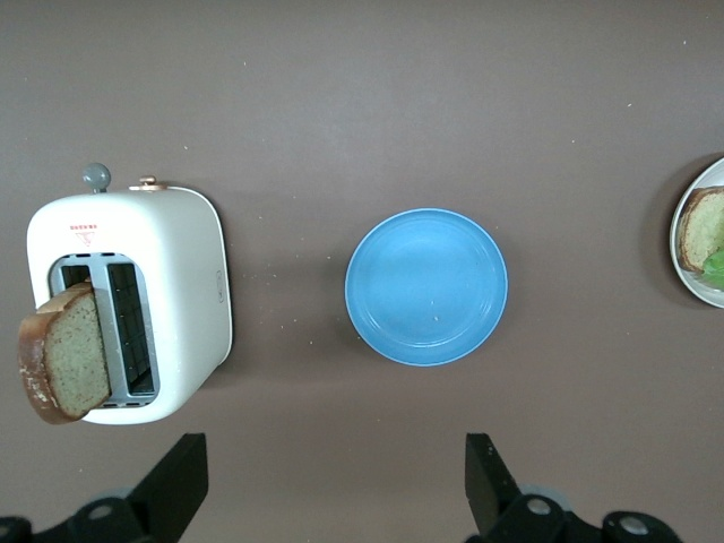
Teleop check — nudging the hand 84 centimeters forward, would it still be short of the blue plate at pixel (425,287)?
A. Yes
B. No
B
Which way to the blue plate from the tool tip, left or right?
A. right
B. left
A
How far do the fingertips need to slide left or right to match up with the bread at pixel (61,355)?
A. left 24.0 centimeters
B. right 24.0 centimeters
A
